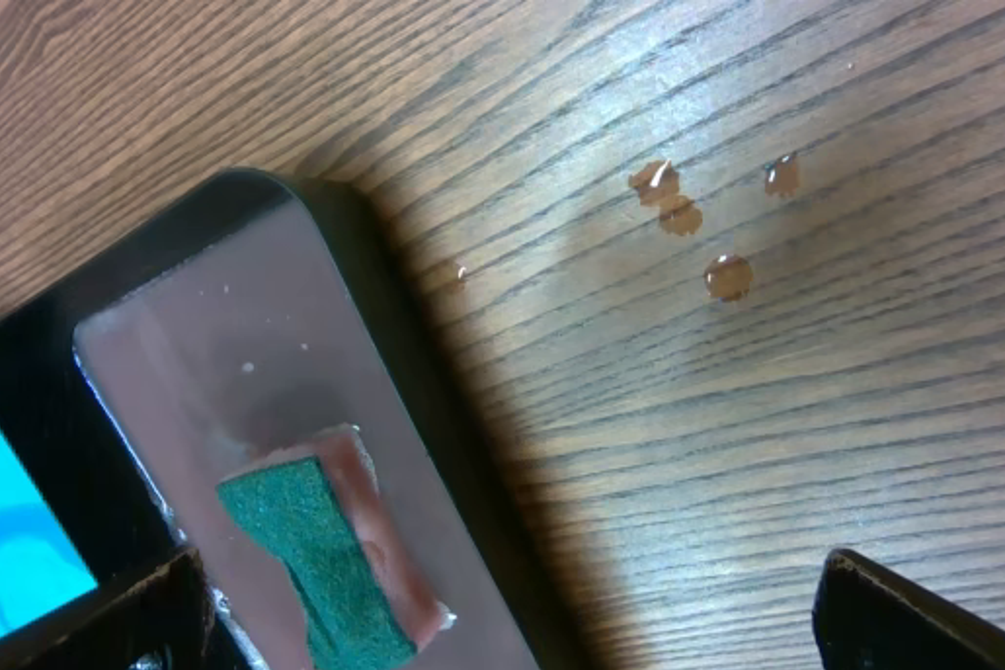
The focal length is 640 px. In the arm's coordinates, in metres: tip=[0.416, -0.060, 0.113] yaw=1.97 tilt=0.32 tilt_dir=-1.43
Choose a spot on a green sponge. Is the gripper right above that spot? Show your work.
Green sponge: pixel (278, 499)
Where the gripper would land: (623, 338)
Offset right in the picture ≈ -0.117 m
Offset up in the picture ≈ -0.066 m
Picture right, in the arm's axes = (cos(yaw), sin(yaw)) = (cos(1.97), sin(1.97)) = (-0.389, 0.921)
Picture up, in the arm's axes = (-sin(yaw), cos(yaw)) = (-0.921, -0.389)
Move = offset right * picture right + offset up * picture up = -0.117 * (-0.389, 0.921) + (-0.066) * (-0.921, -0.389) = (0.106, -0.082) m
Goal = tip + move = (0.416, -0.060) + (0.106, -0.082) = (0.522, -0.142) m
Distance to move = sqrt(0.106^2 + (-0.082)^2) = 0.134 m
Lined up (within 0.02 m)? 0.134 >= 0.02, so no
